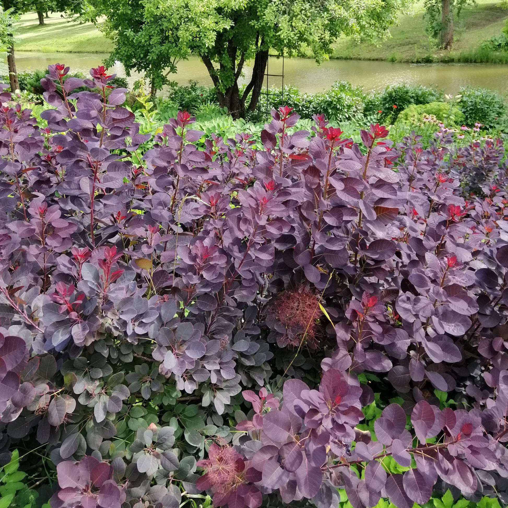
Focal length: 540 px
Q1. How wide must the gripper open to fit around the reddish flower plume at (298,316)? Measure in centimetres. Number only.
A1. 10.2

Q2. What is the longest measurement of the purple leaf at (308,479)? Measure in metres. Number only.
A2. 0.067

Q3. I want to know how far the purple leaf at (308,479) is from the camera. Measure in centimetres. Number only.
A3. 92.1

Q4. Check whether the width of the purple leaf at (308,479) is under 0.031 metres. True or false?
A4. false

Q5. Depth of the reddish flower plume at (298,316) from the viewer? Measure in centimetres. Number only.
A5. 99.7

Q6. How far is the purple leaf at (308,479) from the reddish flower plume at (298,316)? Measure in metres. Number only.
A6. 0.282

